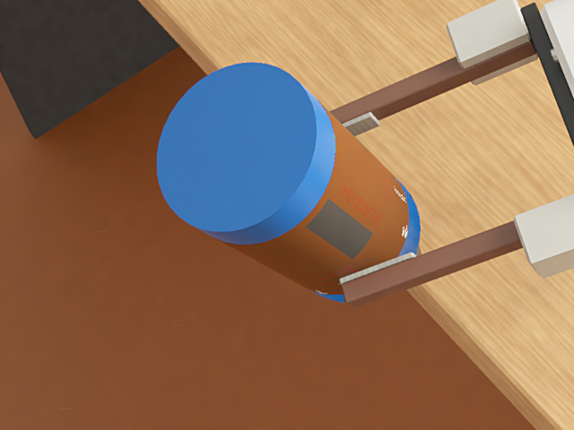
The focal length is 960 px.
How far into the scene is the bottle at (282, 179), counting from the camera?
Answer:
about 0.292 metres
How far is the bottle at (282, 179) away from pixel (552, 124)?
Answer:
about 0.378 metres
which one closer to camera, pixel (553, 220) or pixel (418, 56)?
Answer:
pixel (553, 220)
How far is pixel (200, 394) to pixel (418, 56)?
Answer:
about 0.947 metres
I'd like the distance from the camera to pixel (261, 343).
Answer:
about 1.516 metres
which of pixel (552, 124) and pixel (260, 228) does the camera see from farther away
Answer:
pixel (552, 124)
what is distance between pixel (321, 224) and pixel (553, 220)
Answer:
about 0.078 metres
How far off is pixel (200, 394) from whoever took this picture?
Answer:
about 1.482 metres
